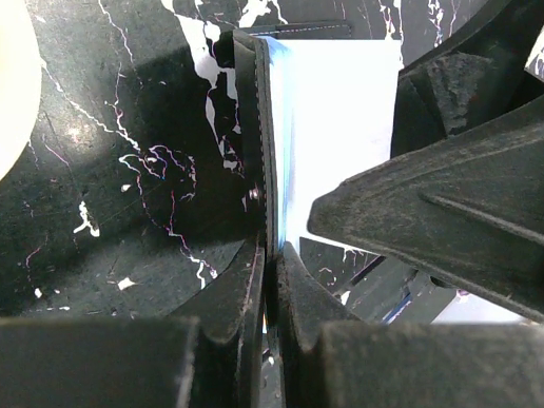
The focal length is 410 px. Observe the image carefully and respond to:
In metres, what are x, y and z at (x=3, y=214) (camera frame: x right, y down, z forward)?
(-0.091, 0.004, 0.140)

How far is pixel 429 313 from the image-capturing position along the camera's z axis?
1.372 feet

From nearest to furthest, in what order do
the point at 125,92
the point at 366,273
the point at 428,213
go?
1. the point at 428,213
2. the point at 125,92
3. the point at 366,273

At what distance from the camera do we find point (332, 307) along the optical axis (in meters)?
0.087

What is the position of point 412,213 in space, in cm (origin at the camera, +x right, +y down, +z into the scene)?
(4.1, 0.3, 12.1)

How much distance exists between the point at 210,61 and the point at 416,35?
0.162 metres

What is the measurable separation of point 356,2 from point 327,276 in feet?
0.555

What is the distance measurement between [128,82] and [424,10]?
8.16 inches

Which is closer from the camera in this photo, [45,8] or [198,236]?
[45,8]

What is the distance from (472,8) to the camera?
0.308 metres

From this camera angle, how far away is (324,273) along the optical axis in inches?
10.84

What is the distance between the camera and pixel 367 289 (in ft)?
1.059

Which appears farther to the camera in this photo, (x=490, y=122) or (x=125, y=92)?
(x=125, y=92)

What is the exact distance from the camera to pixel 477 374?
0.103ft

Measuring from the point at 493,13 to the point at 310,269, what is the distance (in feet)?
0.557

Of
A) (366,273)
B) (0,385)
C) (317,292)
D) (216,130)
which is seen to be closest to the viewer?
(0,385)

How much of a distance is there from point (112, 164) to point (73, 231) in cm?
2.9

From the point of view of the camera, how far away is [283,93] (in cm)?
11.7

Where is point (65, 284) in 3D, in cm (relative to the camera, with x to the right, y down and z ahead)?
(-8.0, 3.1, 16.1)

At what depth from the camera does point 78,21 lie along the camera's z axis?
138 mm

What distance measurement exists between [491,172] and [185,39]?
123 millimetres

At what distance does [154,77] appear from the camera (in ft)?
0.527

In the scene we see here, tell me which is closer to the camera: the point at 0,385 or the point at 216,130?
the point at 0,385
